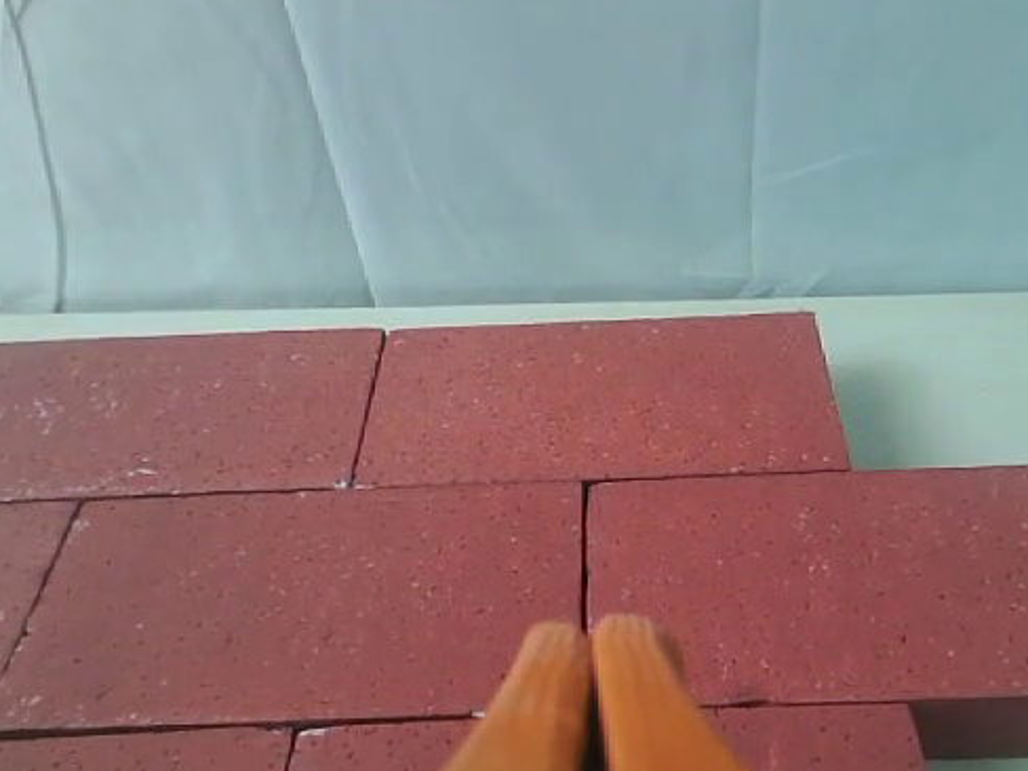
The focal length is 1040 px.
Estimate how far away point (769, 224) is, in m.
0.630
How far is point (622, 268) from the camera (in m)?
0.659
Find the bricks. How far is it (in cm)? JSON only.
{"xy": [310, 590], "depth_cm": 45.3}
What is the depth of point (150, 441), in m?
0.523
